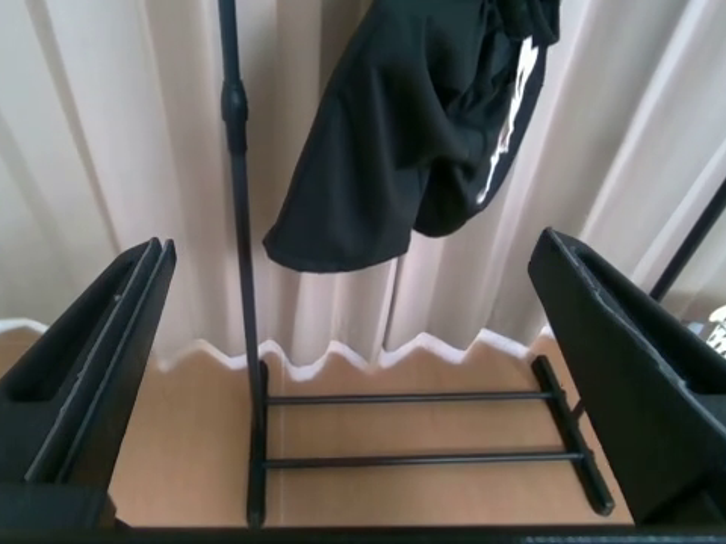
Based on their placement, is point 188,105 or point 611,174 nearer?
point 188,105

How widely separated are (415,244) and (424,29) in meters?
0.70

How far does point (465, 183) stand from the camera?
72.7 centimetres

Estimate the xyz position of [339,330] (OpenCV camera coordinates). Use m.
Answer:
(-0.066, 0.157, 1.355)

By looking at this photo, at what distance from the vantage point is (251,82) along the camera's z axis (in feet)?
2.84

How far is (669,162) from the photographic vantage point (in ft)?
3.71

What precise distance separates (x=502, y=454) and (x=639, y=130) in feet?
2.53

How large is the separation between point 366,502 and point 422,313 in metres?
0.50

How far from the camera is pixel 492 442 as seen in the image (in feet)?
4.07

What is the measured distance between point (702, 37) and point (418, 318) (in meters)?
0.83

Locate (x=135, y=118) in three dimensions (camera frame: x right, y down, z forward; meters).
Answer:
(-0.418, -0.283, 0.872)

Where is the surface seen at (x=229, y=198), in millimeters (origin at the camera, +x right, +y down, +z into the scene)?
(-276, -152, 1000)

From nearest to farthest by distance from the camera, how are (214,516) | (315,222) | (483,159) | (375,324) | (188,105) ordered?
(315,222) → (483,159) → (188,105) → (214,516) → (375,324)

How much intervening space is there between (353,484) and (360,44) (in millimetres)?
964

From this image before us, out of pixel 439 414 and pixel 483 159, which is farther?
pixel 439 414

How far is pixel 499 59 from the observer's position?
0.59 meters

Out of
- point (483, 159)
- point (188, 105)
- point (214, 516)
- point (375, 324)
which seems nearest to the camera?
point (483, 159)

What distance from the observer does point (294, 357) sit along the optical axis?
1.32m

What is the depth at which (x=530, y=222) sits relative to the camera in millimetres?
1219

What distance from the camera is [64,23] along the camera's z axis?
76.4cm

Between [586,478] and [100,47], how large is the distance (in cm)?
133.1

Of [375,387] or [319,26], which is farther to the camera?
[375,387]

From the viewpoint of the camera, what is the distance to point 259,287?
3.924 ft
